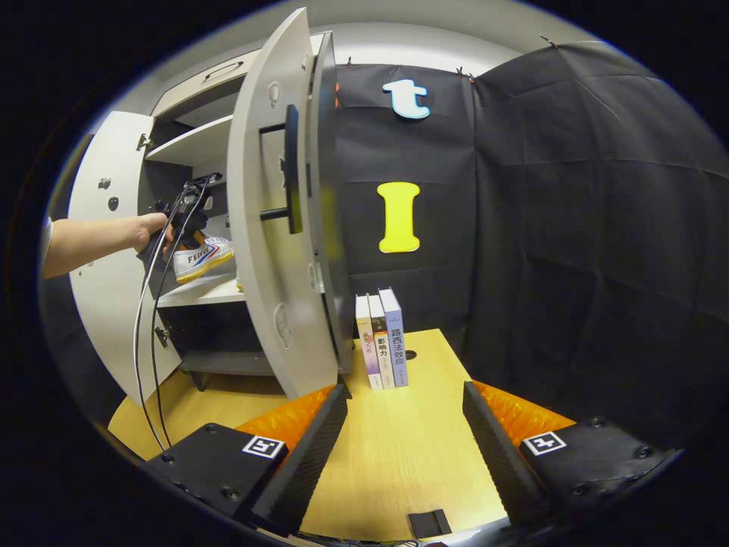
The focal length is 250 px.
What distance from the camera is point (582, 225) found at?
0.47m

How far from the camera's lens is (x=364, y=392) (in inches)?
22.00

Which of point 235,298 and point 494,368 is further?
point 494,368

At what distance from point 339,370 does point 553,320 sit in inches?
28.02

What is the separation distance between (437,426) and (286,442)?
0.48 meters

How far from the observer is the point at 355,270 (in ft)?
3.06

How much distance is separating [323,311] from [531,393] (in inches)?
36.56

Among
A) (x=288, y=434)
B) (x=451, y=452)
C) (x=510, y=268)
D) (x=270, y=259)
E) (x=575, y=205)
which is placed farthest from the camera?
(x=510, y=268)

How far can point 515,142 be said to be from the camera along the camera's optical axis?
25.36 inches

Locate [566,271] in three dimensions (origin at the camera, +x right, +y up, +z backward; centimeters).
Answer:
(61.8, 1.1, -56.0)

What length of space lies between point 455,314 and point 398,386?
65.2cm

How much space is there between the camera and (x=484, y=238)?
95.0cm

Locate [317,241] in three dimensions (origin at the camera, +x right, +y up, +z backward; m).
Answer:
(-0.084, 0.062, -0.418)

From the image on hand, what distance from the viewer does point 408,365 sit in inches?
26.31

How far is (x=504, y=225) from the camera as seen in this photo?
82.2cm

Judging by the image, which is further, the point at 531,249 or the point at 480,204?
the point at 480,204

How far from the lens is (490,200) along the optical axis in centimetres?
87.4

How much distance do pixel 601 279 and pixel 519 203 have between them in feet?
1.43

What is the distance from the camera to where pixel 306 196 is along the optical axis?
1.276 feet

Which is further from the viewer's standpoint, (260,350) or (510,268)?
(510,268)

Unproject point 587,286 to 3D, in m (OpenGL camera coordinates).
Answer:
(0.639, -0.037, -0.480)

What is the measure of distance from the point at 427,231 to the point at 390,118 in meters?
0.58

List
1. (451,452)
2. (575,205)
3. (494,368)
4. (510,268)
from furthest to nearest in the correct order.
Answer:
(494,368), (510,268), (575,205), (451,452)
